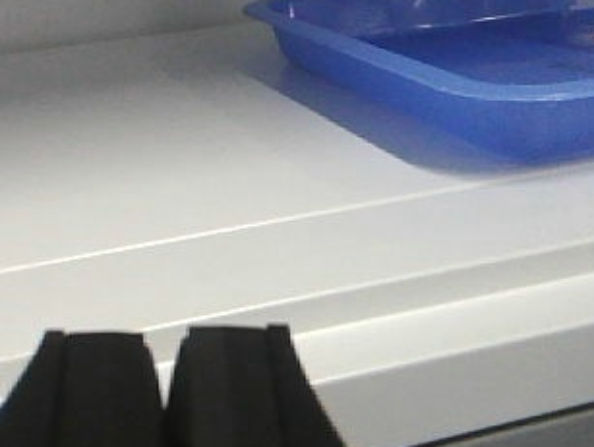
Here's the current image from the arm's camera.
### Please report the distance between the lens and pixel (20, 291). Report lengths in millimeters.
It's 272 mm away.

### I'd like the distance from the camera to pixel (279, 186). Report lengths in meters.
Close to 0.343 m.

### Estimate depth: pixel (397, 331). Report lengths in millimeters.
Somewhere near 256 mm.

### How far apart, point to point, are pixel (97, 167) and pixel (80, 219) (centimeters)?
Roughly 5.7 cm in a straight line.

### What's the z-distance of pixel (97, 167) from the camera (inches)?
It's 14.8 in away.

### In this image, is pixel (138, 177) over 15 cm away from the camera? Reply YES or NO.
YES

